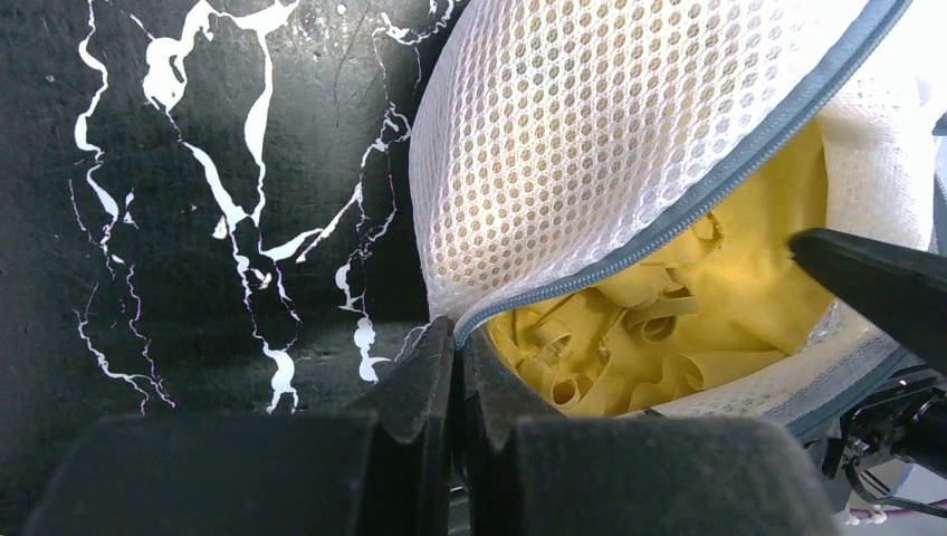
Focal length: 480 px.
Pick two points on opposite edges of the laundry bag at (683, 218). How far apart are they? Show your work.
Physical span ≈ 16.0 cm
Opposite edges: (414, 218), (933, 218)
Span in the image = 933 − 414 = 519 px
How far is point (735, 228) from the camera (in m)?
0.168
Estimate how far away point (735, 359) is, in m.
0.163
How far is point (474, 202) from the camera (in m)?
0.127
